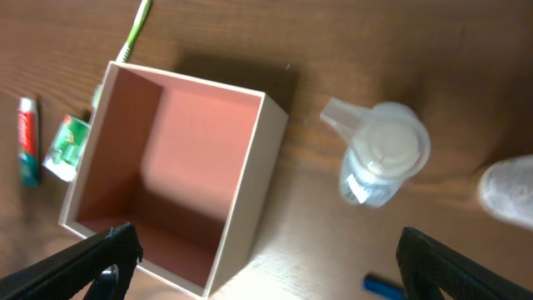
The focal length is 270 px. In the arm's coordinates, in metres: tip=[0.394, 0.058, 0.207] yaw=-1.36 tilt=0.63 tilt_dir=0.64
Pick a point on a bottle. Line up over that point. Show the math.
Bottle: pixel (383, 158)
Spot straight below the gripper: (321, 206)
Error right in the image: about 0.050 m
Error up in the image: about 0.038 m
Image right, in the arm's axes = (cos(yaw), sin(yaw)) = (cos(-1.36), sin(-1.36)) = (0.209, -0.978)
Image up, in the arm's axes = (-sin(yaw), cos(yaw)) = (0.978, 0.209)
Move = error right * image right + error up * image up = 0.050 * (0.209, -0.978) + 0.038 * (0.978, 0.209) = (0.048, -0.041) m
Goal = tip + move = (0.394, 0.058) + (0.048, -0.041) = (0.442, 0.017) m
Distance to move = sqrt(0.048^2 + (-0.041)^2) = 0.063 m
Already lined up (within 0.02 m)? 0.063 >= 0.02, so no
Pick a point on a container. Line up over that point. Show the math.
Container: pixel (249, 200)
Spot straight below the gripper: (321, 206)
Error right in the image: about -0.066 m
Error up in the image: about 0.007 m
Image right, in the arm's axes = (cos(yaw), sin(yaw)) = (cos(-1.36), sin(-1.36)) = (0.209, -0.978)
Image up, in the arm's axes = (-sin(yaw), cos(yaw)) = (0.978, 0.209)
Move = error right * image right + error up * image up = -0.066 * (0.209, -0.978) + 0.007 * (0.978, 0.209) = (-0.007, 0.066) m
Goal = tip + move = (0.394, 0.058) + (-0.007, 0.066) = (0.387, 0.124) m
Distance to move = sqrt((-0.007)^2 + 0.066^2) = 0.066 m
Already lined up (within 0.02 m)? 0.066 >= 0.02, so no
